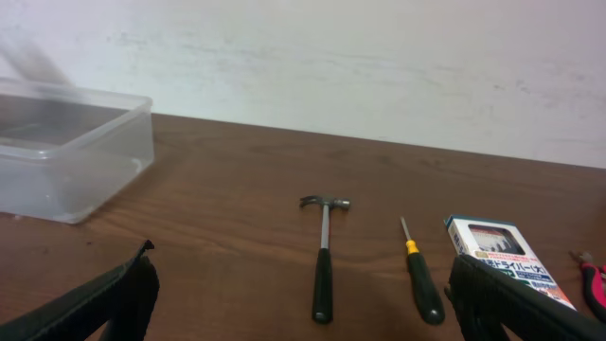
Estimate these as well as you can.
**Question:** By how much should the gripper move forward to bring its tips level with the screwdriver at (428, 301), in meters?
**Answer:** 0.133m.

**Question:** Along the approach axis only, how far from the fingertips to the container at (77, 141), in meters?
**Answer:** 0.228m.

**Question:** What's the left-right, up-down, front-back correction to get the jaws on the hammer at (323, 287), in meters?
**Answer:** 0.021m right; 0.149m down; 0.144m forward.

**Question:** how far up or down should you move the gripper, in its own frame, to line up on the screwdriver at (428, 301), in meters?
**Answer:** 0.155m down.

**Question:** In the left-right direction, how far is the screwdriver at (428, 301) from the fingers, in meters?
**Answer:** 0.116m right.

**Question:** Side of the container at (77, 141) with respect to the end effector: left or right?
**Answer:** Left.

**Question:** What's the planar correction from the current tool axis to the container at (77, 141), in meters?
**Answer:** 0.235m left; 0.035m down.

